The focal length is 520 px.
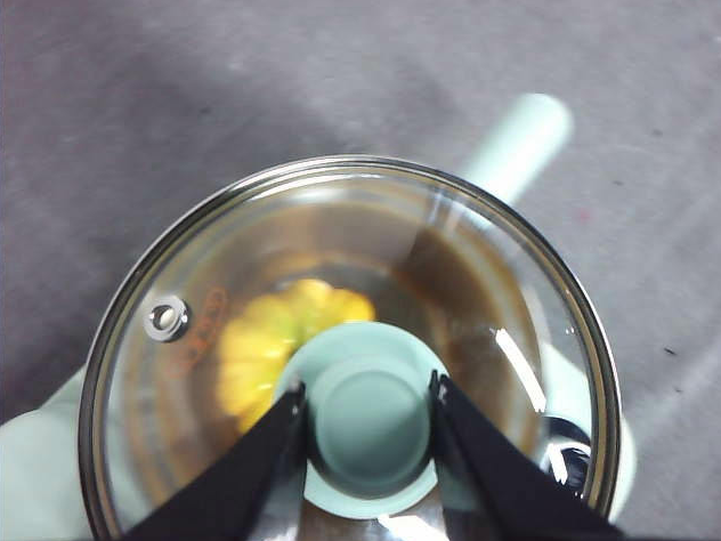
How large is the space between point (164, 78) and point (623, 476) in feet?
1.208

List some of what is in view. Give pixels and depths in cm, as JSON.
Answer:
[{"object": "mint-green knob", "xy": [370, 417], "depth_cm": 10.3}]

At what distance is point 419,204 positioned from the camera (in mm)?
174

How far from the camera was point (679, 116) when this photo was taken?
1.250ft

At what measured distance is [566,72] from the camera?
0.379m

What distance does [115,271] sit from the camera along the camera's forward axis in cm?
32.4

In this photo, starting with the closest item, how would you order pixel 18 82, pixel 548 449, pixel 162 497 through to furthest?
pixel 162 497
pixel 548 449
pixel 18 82

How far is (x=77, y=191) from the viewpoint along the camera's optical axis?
1.085ft

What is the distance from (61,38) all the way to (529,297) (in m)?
0.351

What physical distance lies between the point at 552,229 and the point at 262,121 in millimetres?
211

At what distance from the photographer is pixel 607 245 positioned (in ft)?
1.176

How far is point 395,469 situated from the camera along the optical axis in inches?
4.00

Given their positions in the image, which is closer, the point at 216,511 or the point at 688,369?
the point at 216,511

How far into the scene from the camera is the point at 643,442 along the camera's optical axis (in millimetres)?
336

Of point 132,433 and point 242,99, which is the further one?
point 242,99

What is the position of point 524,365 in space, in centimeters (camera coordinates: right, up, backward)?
(5.3, -3.1, -16.8)

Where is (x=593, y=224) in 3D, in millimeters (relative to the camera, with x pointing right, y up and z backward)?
(163, 32, -360)

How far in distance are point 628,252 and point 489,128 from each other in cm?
13.0
